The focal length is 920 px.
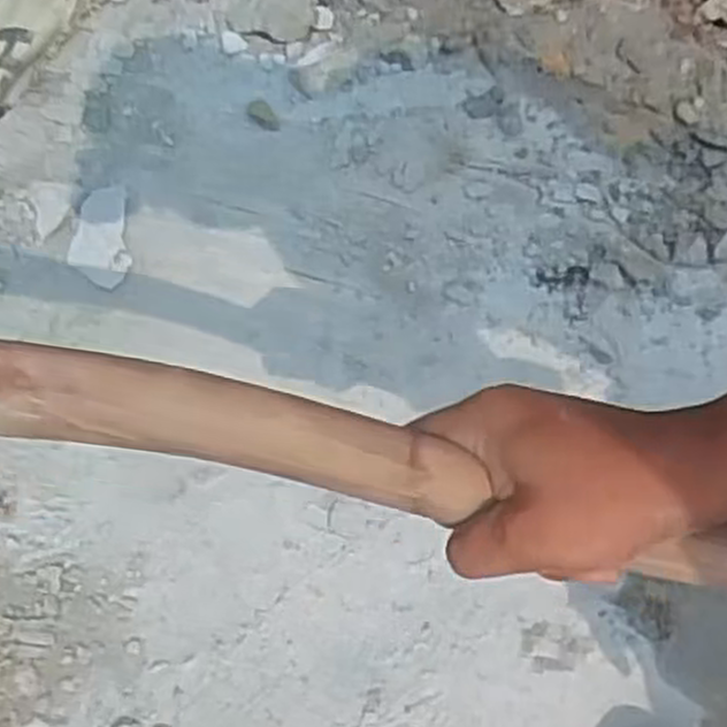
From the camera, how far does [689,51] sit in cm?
105.3

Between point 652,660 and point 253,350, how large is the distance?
1.383ft

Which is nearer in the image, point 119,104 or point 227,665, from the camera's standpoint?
point 227,665

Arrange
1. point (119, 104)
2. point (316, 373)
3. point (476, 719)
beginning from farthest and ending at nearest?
1. point (119, 104)
2. point (316, 373)
3. point (476, 719)

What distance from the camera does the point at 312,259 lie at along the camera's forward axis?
89.5 centimetres

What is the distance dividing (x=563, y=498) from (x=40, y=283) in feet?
2.05

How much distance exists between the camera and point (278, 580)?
29.50 inches

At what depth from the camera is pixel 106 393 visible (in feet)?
1.11

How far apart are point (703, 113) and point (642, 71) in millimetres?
79

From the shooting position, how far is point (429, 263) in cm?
90.6

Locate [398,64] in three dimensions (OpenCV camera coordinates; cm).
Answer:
(3.8, -32.6, 101.3)

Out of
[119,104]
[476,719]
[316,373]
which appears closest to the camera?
[476,719]

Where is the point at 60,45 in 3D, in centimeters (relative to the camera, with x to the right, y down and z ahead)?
(-32.6, -34.2, 97.1)

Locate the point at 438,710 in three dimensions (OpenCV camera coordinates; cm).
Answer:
(5.7, 26.5, 71.2)

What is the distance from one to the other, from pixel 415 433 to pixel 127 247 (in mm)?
556

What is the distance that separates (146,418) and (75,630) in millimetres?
443

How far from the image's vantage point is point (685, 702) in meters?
0.73

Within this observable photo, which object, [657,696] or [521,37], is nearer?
[657,696]

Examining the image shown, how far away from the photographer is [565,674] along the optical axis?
2.404 feet

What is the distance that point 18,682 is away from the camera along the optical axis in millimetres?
689

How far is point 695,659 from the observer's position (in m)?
0.75

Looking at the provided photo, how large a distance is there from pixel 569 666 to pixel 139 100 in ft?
2.27

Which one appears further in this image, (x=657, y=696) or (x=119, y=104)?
(x=119, y=104)
